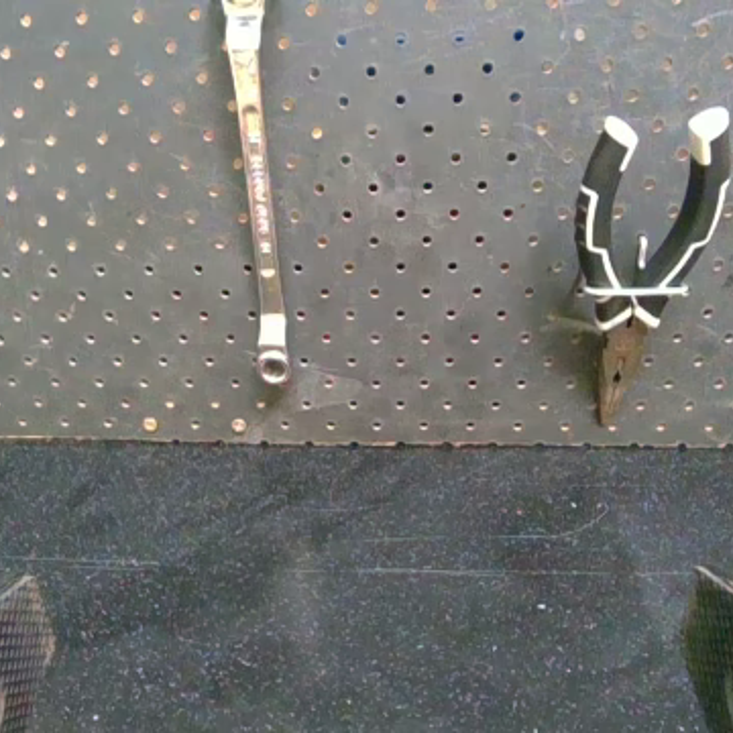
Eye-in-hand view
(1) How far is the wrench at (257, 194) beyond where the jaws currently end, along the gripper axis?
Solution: 0.246 m ahead.
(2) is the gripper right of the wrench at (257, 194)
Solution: Yes
